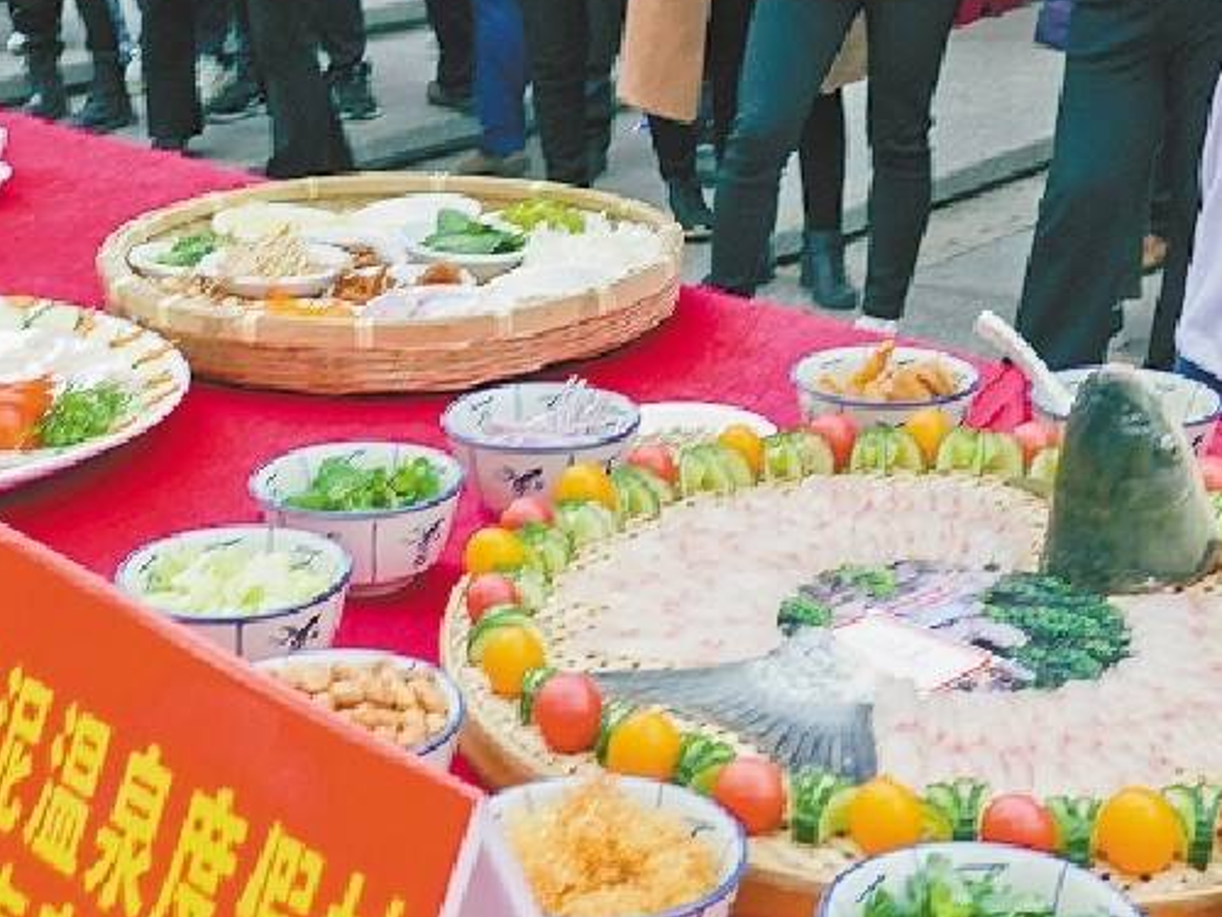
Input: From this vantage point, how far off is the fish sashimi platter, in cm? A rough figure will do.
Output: It's 189 cm away.
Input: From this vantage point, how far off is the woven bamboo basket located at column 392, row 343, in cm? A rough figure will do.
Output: It's 240 cm away.
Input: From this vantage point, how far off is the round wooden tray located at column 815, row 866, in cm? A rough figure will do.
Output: It's 168 cm away.
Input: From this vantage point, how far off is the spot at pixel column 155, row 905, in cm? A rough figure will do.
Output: It's 155 cm away.
